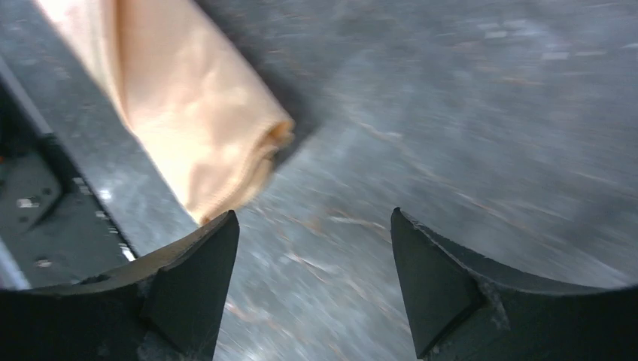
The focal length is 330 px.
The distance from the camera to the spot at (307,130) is 0.207 meters.
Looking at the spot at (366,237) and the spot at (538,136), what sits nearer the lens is the spot at (538,136).
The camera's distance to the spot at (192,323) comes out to 0.096 meters.
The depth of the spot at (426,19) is 0.180 meters.
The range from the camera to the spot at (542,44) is 0.165 meters.
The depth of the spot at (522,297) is 0.056 meters.
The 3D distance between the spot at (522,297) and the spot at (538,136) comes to 0.146 meters.
